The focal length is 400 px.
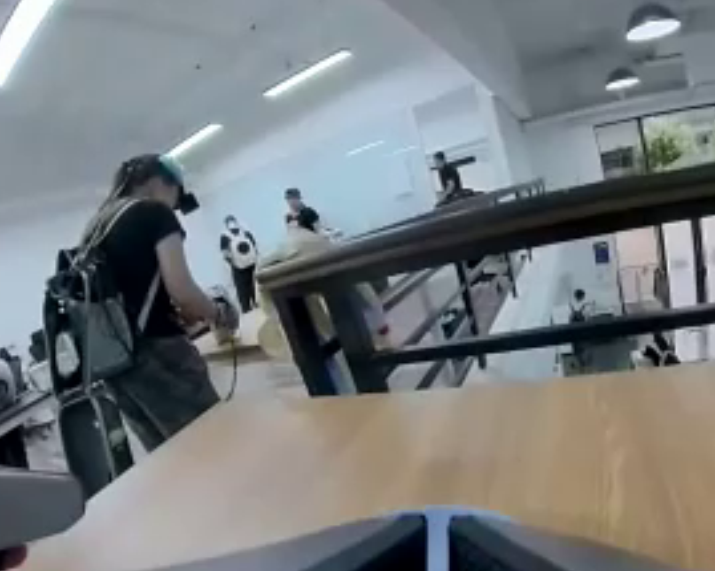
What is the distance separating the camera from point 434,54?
4332 mm

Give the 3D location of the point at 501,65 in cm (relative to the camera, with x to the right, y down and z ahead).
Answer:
(146.0, -243.8, 391.5)

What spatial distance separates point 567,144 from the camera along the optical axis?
541.7cm

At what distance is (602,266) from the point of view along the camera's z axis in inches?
200.42

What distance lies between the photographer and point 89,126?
15.947 feet

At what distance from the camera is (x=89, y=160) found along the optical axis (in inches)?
206.91

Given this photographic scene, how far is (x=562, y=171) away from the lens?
5.522m

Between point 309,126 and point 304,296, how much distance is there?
198.91 inches

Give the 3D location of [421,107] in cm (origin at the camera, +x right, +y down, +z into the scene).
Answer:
(73.2, -222.9, 478.1)

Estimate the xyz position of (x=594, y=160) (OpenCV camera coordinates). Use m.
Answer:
(3.481, -1.982, 5.284)

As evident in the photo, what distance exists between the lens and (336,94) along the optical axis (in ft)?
16.527

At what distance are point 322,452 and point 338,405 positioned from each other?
14.9 centimetres

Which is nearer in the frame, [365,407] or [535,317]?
[365,407]

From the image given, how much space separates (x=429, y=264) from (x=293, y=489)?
1.379ft

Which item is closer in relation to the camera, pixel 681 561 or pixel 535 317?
pixel 681 561

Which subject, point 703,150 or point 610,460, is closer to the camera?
point 610,460

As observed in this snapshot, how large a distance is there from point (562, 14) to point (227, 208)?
210.58 inches

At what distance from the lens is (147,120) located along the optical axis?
17.913ft

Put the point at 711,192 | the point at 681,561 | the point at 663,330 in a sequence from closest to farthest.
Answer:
the point at 681,561 → the point at 711,192 → the point at 663,330

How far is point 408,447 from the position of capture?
493 millimetres

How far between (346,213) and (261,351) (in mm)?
4279

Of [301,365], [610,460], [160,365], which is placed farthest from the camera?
[160,365]

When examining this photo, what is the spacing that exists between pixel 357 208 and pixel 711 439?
5.263 meters
